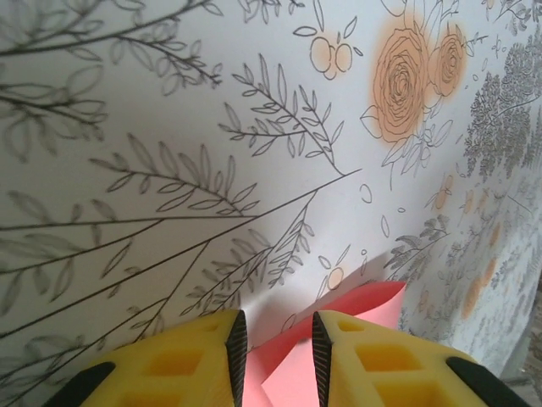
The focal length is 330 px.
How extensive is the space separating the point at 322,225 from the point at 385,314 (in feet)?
0.176

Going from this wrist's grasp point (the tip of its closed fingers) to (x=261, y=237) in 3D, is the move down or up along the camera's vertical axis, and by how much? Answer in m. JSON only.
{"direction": "up", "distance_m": 0.025}

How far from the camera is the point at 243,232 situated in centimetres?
8.9

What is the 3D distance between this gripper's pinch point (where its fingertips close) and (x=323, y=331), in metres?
0.017

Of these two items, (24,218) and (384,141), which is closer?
(24,218)

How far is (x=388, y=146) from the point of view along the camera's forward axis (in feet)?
0.421

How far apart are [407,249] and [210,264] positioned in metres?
0.114

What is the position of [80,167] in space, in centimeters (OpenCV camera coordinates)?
(-3.5, -0.7, 5.9)

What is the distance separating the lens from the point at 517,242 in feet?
1.138

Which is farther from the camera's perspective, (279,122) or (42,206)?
(279,122)

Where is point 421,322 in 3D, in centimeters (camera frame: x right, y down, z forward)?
(9.0, 7.3, 20.1)

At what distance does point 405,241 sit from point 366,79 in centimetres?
8.4

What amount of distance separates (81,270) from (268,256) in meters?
0.049

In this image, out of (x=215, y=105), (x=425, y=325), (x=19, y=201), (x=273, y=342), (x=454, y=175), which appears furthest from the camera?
(x=425, y=325)

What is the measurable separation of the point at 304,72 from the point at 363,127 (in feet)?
0.114

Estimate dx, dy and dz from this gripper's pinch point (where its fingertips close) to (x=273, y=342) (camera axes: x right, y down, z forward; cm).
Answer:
(-0.2, 1.1, 1.4)

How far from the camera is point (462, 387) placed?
5.4 cm

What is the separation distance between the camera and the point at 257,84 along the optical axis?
0.081 m

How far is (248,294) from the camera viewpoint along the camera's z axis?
0.313ft

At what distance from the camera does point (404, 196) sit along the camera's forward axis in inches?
5.79

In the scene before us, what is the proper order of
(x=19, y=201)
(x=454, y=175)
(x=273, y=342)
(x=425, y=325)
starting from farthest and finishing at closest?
1. (x=425, y=325)
2. (x=454, y=175)
3. (x=273, y=342)
4. (x=19, y=201)

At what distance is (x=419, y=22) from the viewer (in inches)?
4.87

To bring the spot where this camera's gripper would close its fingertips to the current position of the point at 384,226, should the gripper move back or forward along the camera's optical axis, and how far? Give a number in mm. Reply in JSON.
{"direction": "forward", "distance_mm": 47}

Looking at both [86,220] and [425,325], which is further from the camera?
[425,325]

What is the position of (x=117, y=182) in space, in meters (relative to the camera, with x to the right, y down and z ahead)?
(-0.031, -0.004, 0.064)

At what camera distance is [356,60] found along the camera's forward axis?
0.104 meters

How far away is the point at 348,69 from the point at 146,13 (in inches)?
2.48
